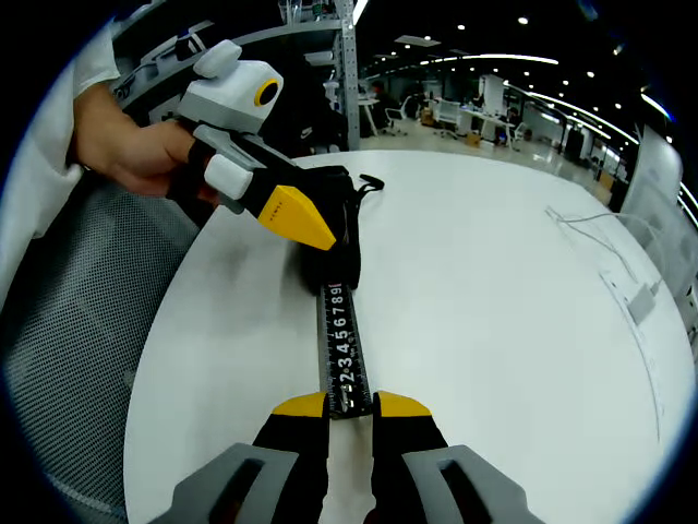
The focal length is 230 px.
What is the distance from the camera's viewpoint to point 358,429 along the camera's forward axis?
0.116m

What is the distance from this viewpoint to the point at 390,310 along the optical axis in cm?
17.7

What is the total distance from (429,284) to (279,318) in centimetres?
12.9

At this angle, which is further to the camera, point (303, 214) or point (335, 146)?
point (335, 146)

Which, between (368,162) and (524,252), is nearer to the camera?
(524,252)

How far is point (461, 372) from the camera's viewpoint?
0.439 feet

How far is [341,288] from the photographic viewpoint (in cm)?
17.8

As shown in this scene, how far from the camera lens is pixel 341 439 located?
110 mm

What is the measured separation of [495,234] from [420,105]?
537.4 centimetres

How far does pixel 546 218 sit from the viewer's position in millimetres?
273

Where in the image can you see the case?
[333,224]

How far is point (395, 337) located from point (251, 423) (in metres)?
0.116

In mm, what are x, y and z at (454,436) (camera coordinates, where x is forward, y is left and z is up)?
(103, -61, -95)

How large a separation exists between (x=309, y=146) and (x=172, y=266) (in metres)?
0.936

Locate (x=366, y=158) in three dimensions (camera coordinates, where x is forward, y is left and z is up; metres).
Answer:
(0.463, -0.034, 0.260)

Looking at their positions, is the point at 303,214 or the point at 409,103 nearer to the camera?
the point at 303,214

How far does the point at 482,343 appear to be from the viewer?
0.147 metres

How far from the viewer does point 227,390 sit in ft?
0.433
